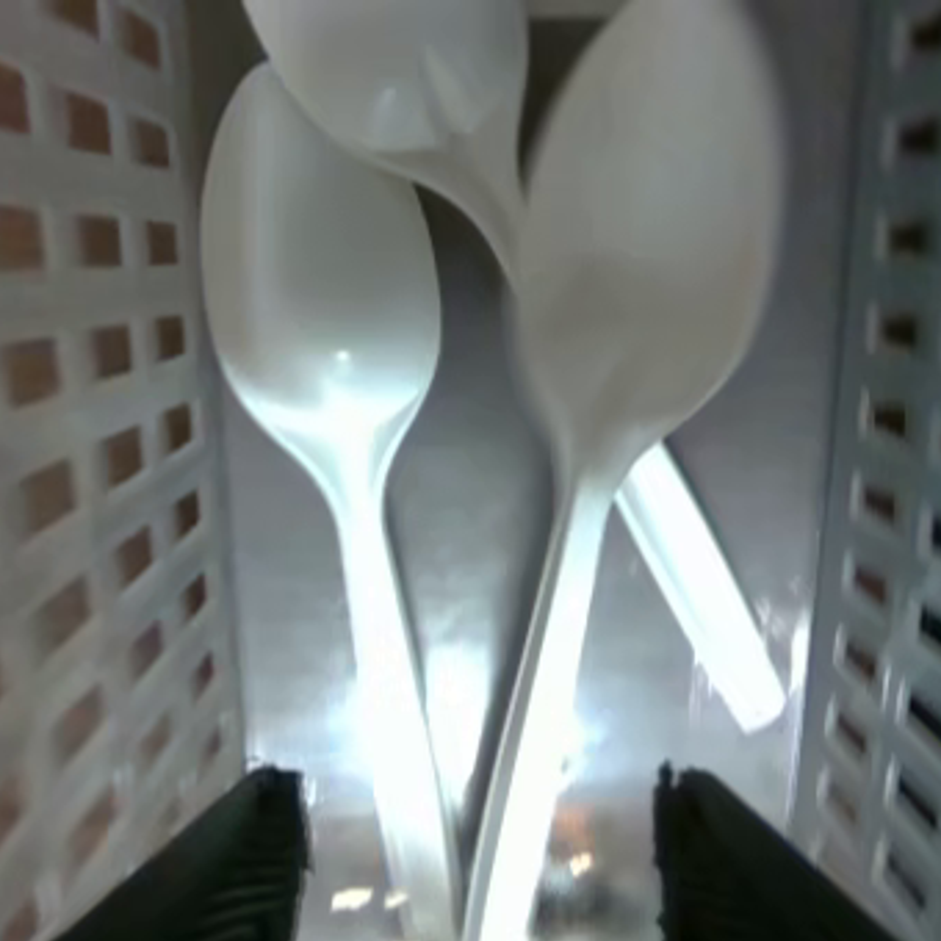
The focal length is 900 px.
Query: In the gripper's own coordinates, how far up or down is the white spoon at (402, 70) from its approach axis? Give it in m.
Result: up by 0.071 m
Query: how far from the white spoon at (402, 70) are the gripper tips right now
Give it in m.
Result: 0.108 m
